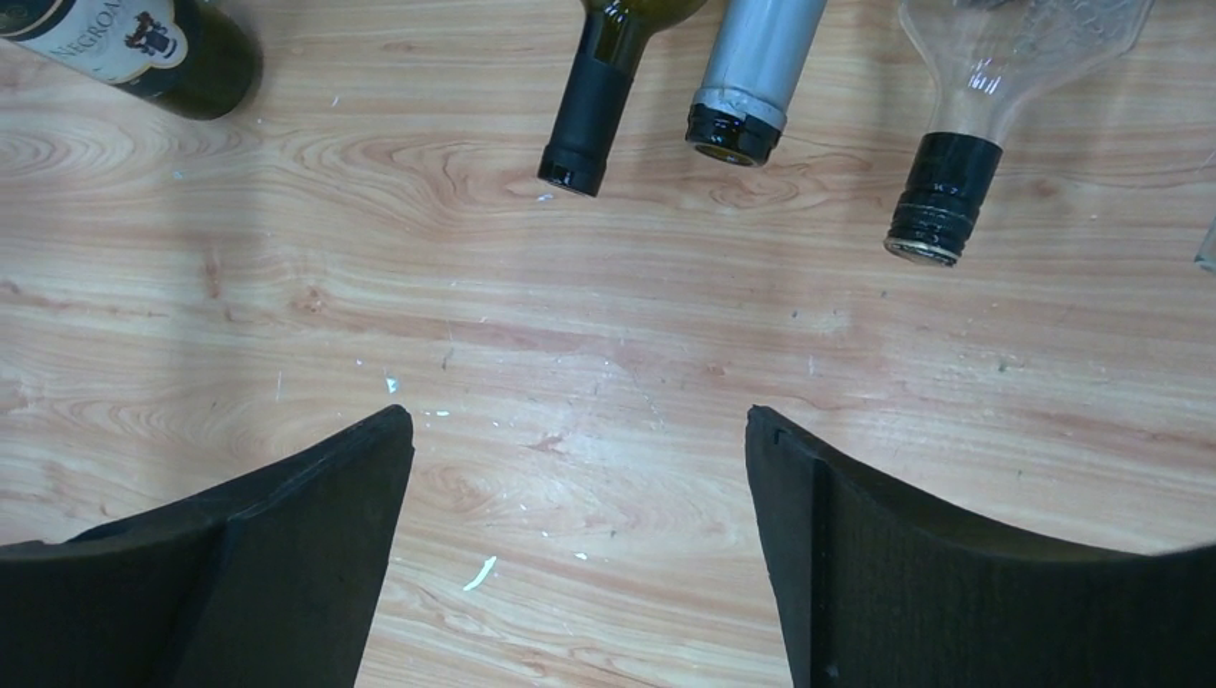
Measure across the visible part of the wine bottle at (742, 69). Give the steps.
Real size ≈ 2.6 cm
Opposite edges: (711, 59), (795, 88)
Size in pixels = √((795 - 711)² + (88 - 59)²) = 89 px
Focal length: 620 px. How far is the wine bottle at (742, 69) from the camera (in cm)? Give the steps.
Depth = focal length × real size / size in pixels = 620 × 2.6 / 89 = 18.1 cm
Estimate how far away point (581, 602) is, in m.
0.38
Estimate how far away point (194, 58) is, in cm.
36.3
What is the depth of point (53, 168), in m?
0.48
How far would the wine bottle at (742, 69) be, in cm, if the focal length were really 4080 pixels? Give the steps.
Depth = focal length × real size / size in pixels = 4080 × 2.6 / 89 = 119.2 cm
